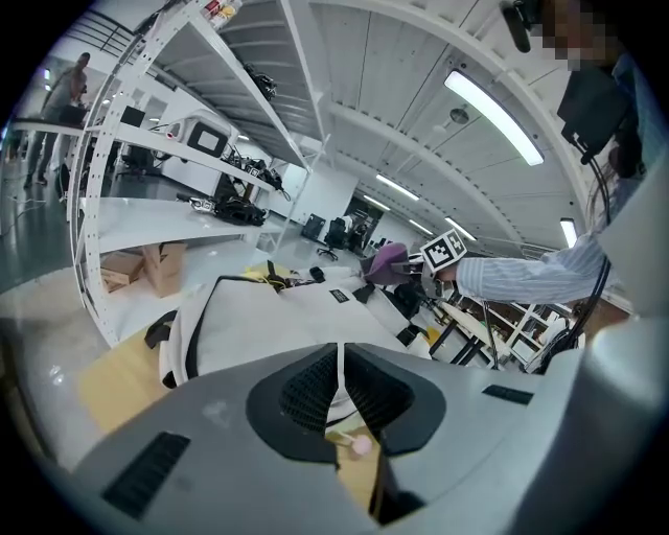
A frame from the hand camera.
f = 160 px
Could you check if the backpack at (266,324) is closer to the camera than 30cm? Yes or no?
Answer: yes
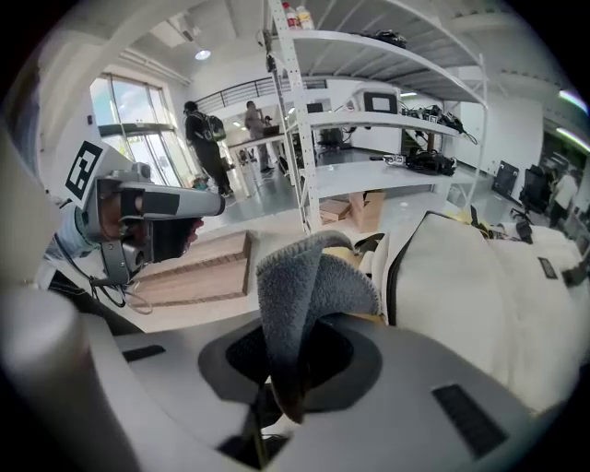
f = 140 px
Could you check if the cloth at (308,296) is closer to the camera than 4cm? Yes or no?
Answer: no
